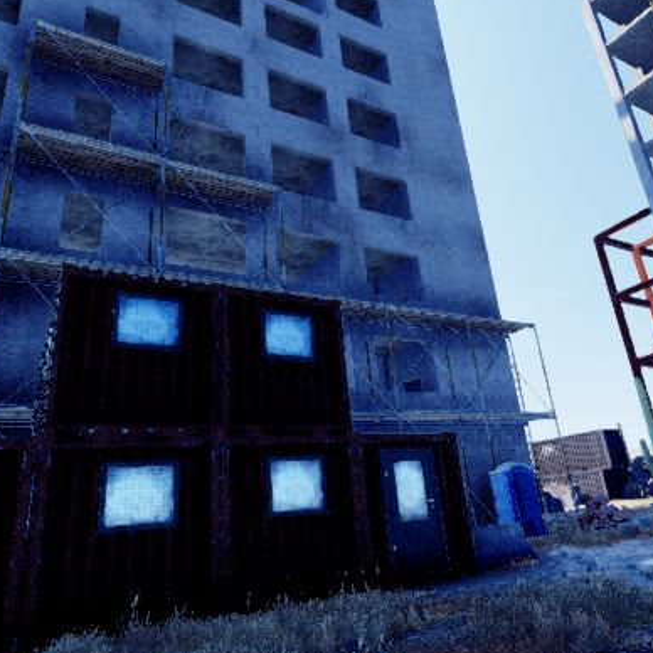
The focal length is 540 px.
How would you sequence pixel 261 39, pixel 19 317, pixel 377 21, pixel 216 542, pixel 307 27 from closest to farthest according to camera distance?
pixel 216 542, pixel 19 317, pixel 261 39, pixel 307 27, pixel 377 21

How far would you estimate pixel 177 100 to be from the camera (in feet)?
66.7

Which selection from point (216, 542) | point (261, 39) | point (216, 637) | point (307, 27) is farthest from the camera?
point (307, 27)

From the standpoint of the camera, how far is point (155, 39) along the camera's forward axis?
2078cm

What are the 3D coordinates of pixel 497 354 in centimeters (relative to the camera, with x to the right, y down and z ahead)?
(783, 119, 2420)

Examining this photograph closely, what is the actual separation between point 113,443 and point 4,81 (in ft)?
55.2

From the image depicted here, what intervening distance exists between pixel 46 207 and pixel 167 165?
382 cm

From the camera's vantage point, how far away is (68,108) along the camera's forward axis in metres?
18.1

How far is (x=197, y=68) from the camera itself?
2361 cm

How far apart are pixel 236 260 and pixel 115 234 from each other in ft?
23.1

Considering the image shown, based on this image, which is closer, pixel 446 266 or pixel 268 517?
pixel 268 517

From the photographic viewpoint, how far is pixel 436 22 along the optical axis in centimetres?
3128

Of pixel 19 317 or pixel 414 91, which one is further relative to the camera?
pixel 414 91

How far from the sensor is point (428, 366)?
23.2 m

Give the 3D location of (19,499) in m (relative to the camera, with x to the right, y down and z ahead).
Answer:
(-3.89, 2.17, 7.21)

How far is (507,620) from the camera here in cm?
574

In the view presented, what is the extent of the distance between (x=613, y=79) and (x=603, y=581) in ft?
115

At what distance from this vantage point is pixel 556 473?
1540 inches

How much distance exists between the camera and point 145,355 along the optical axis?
865 cm

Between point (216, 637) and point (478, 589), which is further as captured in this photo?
point (478, 589)

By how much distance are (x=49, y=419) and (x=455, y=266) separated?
20149 millimetres

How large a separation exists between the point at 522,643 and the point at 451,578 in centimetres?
561

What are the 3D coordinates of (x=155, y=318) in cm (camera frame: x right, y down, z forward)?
(-275, -15, 891)
